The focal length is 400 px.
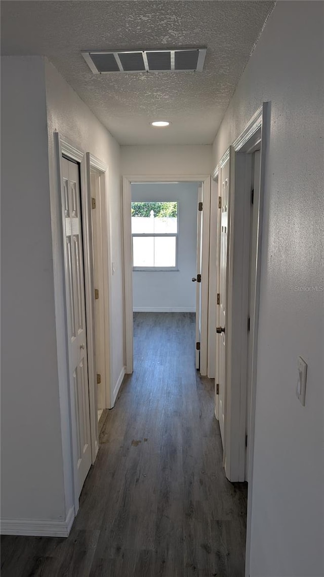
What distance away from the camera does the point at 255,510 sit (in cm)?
169

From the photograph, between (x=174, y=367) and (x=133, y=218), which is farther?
(x=133, y=218)

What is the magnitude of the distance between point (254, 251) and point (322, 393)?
1508 millimetres

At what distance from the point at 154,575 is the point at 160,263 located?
563 cm

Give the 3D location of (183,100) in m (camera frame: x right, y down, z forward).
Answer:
(0.13, -1.18, 2.50)

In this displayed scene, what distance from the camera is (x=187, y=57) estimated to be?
179 cm

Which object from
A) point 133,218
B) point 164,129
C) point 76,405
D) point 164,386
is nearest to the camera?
point 76,405

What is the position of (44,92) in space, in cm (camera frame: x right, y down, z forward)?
(-55, -91, 186)

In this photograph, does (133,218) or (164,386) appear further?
(133,218)

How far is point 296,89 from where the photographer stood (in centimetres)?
113

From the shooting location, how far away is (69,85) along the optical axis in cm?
219

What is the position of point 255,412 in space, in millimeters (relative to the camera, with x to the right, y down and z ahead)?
(399, 529, 1703)

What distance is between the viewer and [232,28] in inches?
60.1

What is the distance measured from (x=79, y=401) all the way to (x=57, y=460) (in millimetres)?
447

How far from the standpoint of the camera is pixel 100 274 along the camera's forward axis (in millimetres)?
3441

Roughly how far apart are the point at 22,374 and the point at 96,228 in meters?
1.63

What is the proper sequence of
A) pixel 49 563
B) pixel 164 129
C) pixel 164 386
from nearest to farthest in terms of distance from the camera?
1. pixel 49 563
2. pixel 164 129
3. pixel 164 386

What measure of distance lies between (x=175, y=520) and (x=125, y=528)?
293mm

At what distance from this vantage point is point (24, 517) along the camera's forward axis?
7.25 ft

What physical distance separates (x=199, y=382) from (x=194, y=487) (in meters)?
1.69

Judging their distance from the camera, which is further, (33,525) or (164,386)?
(164,386)

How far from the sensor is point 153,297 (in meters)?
7.37

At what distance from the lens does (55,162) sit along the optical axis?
199cm
